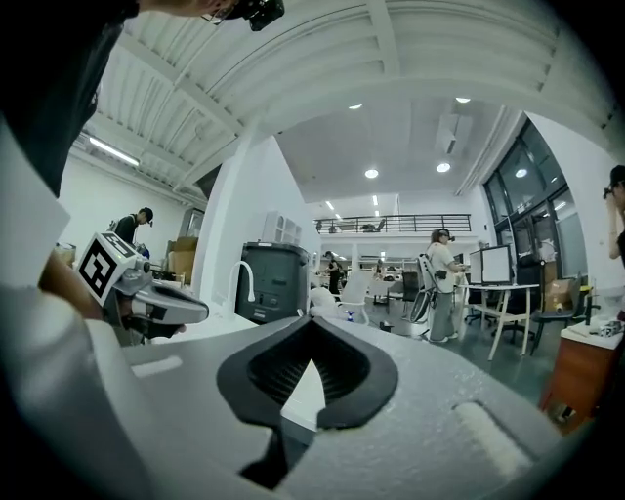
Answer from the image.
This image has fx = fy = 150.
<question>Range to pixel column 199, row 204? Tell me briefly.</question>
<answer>I'd estimate 337 cm.</answer>
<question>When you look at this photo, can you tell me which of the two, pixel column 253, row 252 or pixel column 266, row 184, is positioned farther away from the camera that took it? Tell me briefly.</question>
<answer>Pixel column 266, row 184, it's more distant.</answer>
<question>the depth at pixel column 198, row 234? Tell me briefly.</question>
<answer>Approximately 232 cm.</answer>
